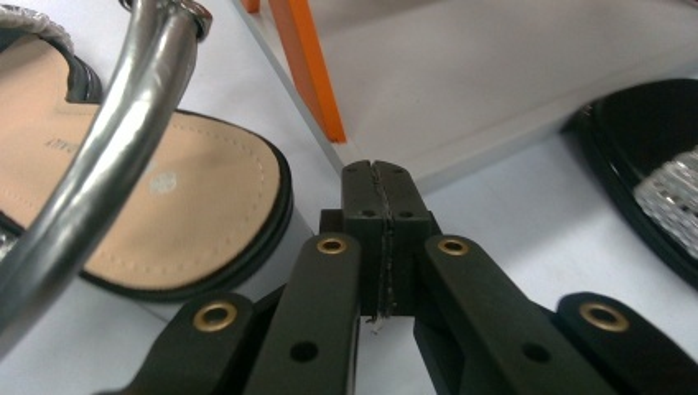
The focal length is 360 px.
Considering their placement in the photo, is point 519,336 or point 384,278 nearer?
point 519,336

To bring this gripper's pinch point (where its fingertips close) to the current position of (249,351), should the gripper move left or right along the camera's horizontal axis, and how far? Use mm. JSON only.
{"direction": "left", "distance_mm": 26}

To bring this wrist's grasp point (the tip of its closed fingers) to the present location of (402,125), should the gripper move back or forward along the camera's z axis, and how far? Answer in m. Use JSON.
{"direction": "forward", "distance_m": 0.044}

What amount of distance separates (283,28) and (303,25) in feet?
0.07

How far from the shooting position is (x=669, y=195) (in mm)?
120

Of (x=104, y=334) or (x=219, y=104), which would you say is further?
(x=219, y=104)

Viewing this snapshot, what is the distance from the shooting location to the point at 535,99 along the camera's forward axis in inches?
6.53

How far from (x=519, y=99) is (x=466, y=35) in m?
0.05

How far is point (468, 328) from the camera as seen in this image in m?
0.06

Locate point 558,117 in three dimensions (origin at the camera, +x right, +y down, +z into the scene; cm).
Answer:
(9.3, -3.6, 15.7)

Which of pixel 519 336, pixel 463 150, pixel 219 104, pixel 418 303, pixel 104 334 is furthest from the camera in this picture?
pixel 219 104

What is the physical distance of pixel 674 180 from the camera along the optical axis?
119 mm

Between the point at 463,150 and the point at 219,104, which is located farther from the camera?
the point at 219,104

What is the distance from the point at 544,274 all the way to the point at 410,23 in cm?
14.8

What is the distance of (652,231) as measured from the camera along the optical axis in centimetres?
12.9

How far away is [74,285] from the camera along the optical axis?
126mm

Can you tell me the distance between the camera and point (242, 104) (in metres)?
0.17

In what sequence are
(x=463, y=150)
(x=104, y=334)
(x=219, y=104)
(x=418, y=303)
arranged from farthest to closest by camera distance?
(x=219, y=104), (x=463, y=150), (x=104, y=334), (x=418, y=303)

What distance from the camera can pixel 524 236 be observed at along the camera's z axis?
5.39 inches

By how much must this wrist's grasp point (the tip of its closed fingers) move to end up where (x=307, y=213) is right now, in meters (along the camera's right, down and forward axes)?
(-0.027, 0.004, 0.031)

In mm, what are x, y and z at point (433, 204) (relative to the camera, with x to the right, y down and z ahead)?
(34, 3, 144)

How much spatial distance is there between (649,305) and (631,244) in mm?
23

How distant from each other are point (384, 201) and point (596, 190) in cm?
11.2

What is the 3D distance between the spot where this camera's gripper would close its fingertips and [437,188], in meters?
0.04

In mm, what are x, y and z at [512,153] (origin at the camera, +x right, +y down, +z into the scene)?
(72, -19, 157)

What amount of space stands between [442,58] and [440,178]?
0.247 feet

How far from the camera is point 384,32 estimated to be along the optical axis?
0.20 metres
